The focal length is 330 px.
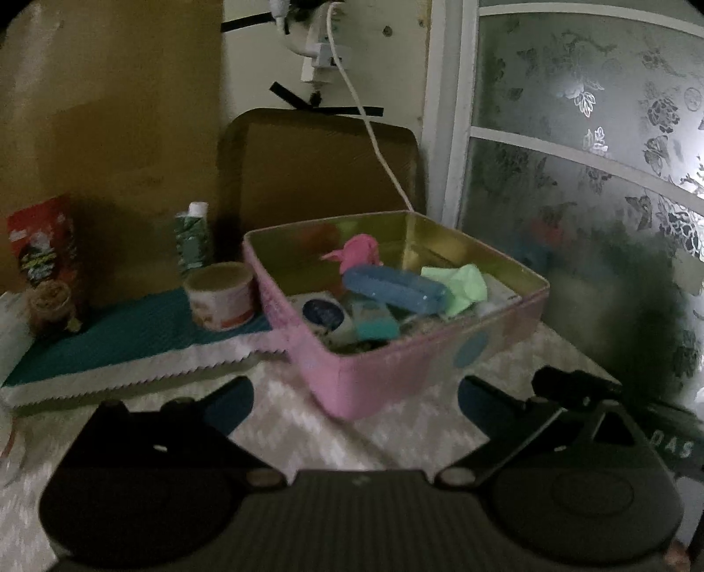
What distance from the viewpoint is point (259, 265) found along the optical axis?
34.2 centimetres

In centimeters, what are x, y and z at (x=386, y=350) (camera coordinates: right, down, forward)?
(1.8, 3.5, 23.3)

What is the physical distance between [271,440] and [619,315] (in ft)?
1.66

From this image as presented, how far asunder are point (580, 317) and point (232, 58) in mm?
687

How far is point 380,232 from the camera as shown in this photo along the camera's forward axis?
54.2 centimetres

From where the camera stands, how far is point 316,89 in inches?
17.75

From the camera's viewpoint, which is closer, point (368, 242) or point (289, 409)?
point (289, 409)

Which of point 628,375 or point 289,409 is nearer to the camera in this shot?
point 289,409

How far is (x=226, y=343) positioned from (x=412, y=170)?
44.1 centimetres

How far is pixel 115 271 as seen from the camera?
15.82 inches

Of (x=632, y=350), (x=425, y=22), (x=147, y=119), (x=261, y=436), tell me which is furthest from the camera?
(x=425, y=22)

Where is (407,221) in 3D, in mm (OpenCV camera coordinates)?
(80, -139, 554)

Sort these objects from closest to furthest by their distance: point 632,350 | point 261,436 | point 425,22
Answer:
point 261,436 → point 632,350 → point 425,22

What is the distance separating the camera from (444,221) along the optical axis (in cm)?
66.7

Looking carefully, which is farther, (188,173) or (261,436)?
(188,173)

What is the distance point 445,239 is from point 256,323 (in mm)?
313

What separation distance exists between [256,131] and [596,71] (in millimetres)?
532

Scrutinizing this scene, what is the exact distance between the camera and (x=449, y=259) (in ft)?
1.65

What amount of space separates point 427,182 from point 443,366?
45.6cm

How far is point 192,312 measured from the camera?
1.148ft

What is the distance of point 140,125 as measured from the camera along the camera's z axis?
1.086 ft

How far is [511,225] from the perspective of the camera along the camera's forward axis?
54.2 centimetres

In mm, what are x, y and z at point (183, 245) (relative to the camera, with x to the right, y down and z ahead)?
(-245, -77, 401)
